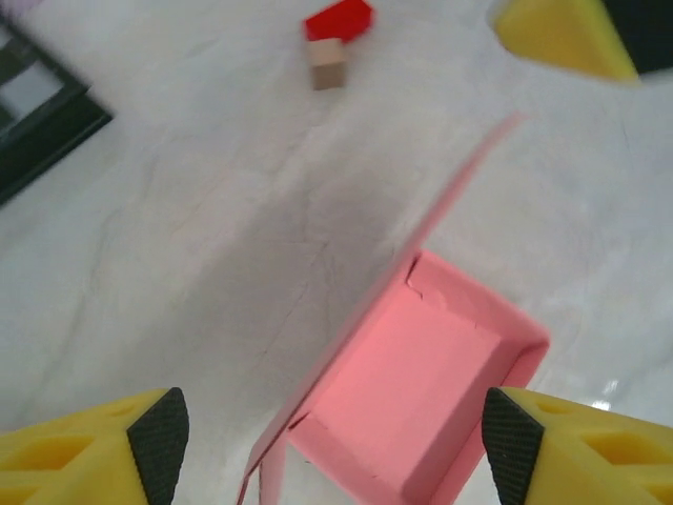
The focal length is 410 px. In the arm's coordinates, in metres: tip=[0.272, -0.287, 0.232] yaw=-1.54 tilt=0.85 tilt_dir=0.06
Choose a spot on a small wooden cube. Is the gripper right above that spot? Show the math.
Small wooden cube: at (326, 53)
Spot straight below the gripper: (343, 419)
Offset right in the image: about -0.010 m
Offset up in the image: about 0.302 m
Image right, in the arm's axes = (cos(yaw), sin(yaw)) = (cos(-1.54), sin(-1.54)) = (0.031, -1.000)
Image up, in the arm's axes = (-sin(yaw), cos(yaw)) = (1.000, 0.031)
Move = offset right * image right + offset up * image up = -0.010 * (0.031, -1.000) + 0.302 * (1.000, 0.031) = (0.302, 0.019) m
Goal = tip + move = (0.272, -0.287) + (0.302, 0.019) = (0.574, -0.268) m
Length of the move = sqrt(0.302^2 + 0.019^2) = 0.303 m
Lined up (within 0.02 m)? 0.303 >= 0.02, so no
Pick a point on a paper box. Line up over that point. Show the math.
Paper box: at (384, 416)
Spot straight below the gripper: (343, 419)
Offset right in the image: about 0.029 m
Offset up in the image: about 0.002 m
Image right, in the arm's axes = (cos(yaw), sin(yaw)) = (cos(-1.54), sin(-1.54)) = (0.031, -1.000)
Image up, in the arm's axes = (-sin(yaw), cos(yaw)) = (1.000, 0.031)
Move = offset right * image right + offset up * image up = 0.029 * (0.031, -1.000) + 0.002 * (1.000, 0.031) = (0.003, -0.029) m
Goal = tip + move = (0.272, -0.287) + (0.003, -0.029) = (0.275, -0.316) m
Length of the move = sqrt(0.003^2 + (-0.029)^2) = 0.029 m
Already lined up (within 0.02 m)? 0.029 >= 0.02, so no
